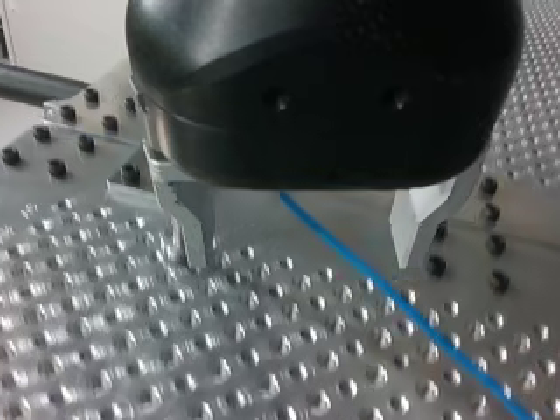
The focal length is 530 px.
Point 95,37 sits 1634 mm from the camera.
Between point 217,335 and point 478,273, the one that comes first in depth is point 217,335.
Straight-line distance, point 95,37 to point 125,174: 1514 mm.
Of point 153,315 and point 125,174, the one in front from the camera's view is point 153,315.
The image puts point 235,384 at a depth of 201 mm.
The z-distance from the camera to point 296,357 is 215 mm.
